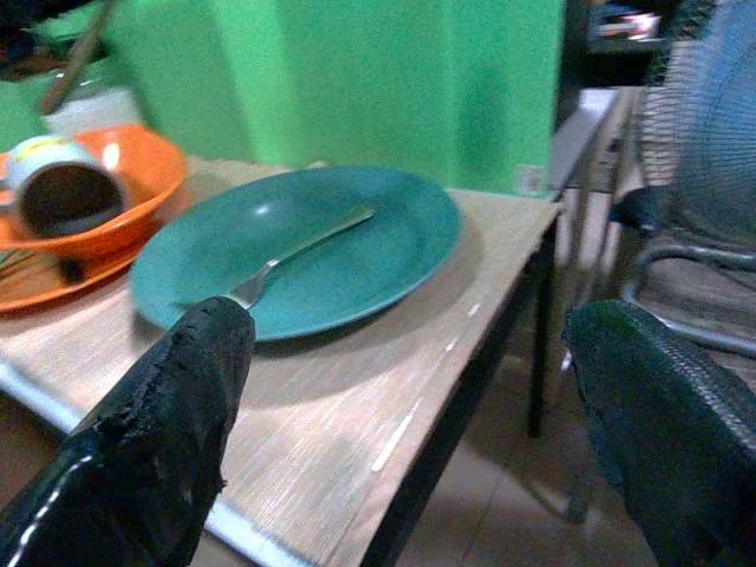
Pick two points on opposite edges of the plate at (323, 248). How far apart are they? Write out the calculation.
Real size: about 22.2 cm
Edges: (131, 286), (461, 222)
Apparent size = sqrt((461 - 131)^2 + (286 - 222)^2) = 336 px
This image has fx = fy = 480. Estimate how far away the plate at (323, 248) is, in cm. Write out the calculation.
Distance = focal length * real size / apparent size = 480 * 22.2 / 336 = 31.7 cm
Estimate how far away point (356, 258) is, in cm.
34.2
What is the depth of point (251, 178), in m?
0.537
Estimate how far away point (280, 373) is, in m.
0.271
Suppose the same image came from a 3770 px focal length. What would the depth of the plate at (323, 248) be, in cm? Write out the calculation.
Distance = focal length * real size / apparent size = 3770 * 22.2 / 336 = 249.1 cm
